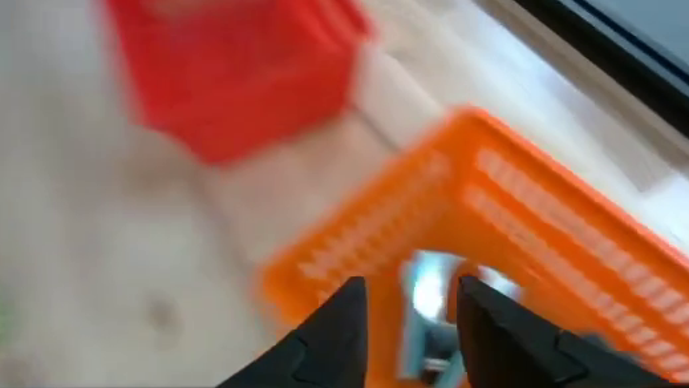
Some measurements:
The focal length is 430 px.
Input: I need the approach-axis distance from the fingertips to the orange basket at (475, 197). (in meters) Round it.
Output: 0.10 meters ahead.
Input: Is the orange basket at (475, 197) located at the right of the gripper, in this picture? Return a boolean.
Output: true
